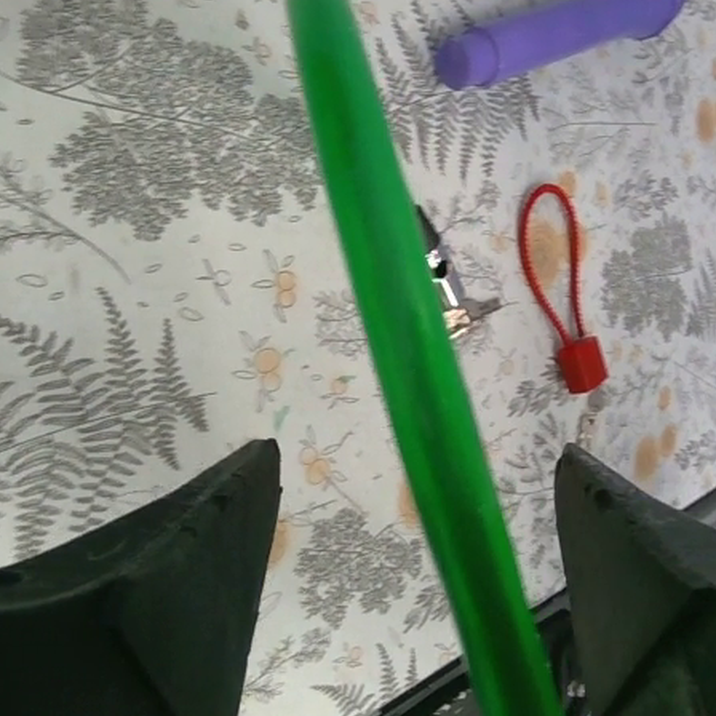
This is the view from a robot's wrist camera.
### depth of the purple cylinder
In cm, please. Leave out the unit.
36.1

